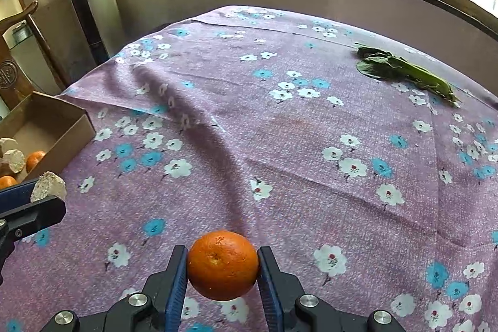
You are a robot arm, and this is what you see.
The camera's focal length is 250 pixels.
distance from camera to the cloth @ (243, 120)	10.2 in
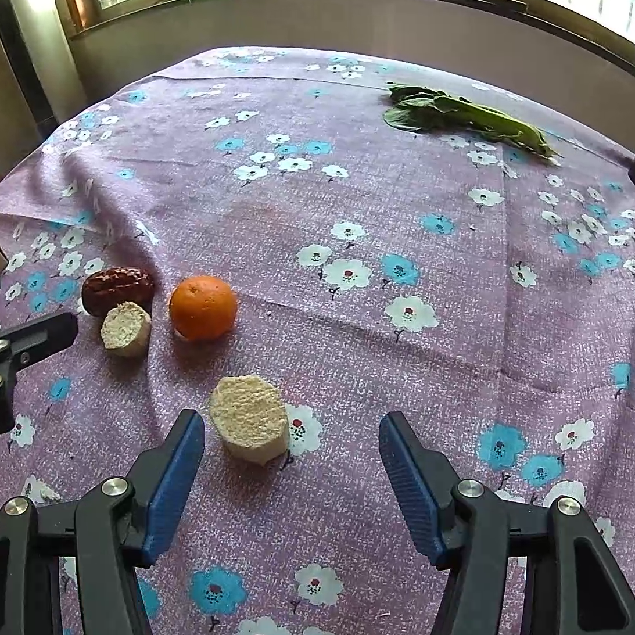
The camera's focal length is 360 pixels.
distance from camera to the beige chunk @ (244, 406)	5.4 in
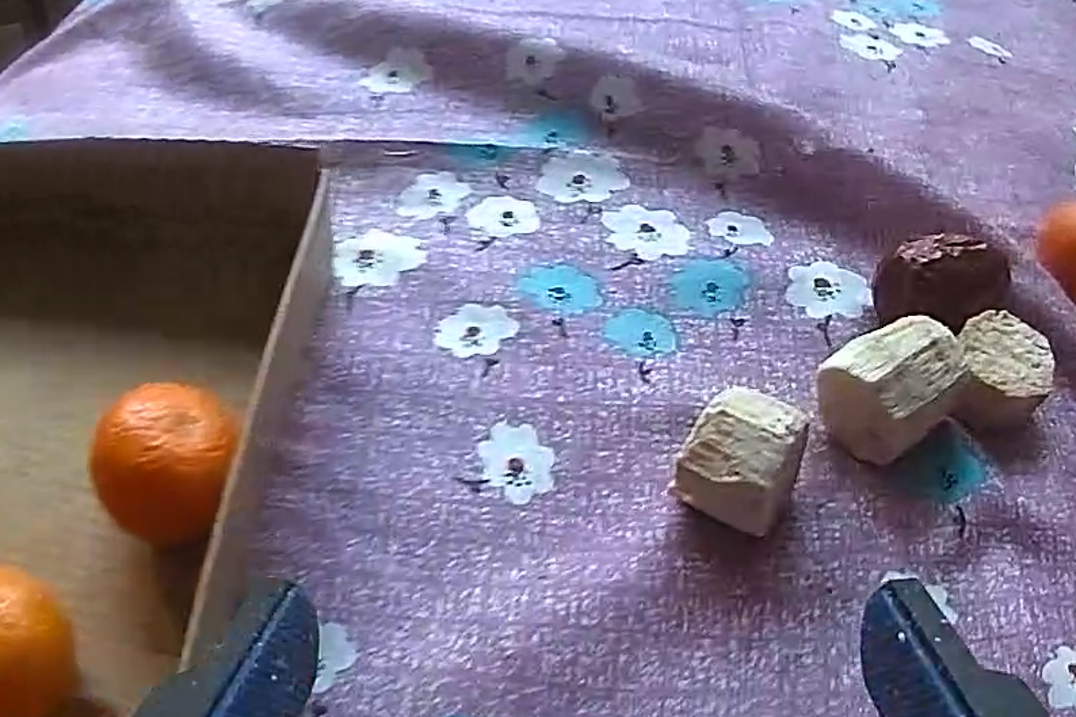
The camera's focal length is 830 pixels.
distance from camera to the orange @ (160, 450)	6.0 in
